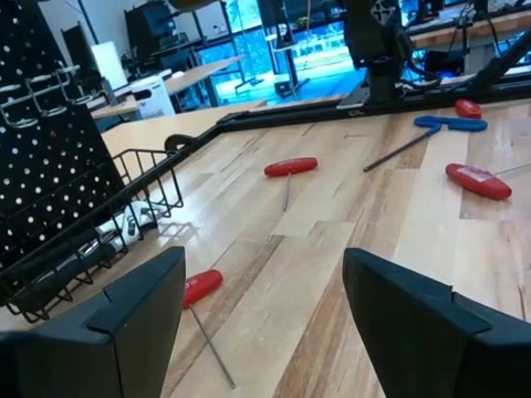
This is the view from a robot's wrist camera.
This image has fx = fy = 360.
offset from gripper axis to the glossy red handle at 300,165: 3.5 in to the right and 2.8 in down.
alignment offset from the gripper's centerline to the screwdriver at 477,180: 9.1 in to the right and 1.7 in down.
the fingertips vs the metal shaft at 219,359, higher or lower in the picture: Higher.
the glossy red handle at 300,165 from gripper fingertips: 16.8 in.
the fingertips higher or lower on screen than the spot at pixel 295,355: Higher.
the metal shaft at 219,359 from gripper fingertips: 7.5 in.
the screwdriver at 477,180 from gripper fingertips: 13.3 in.
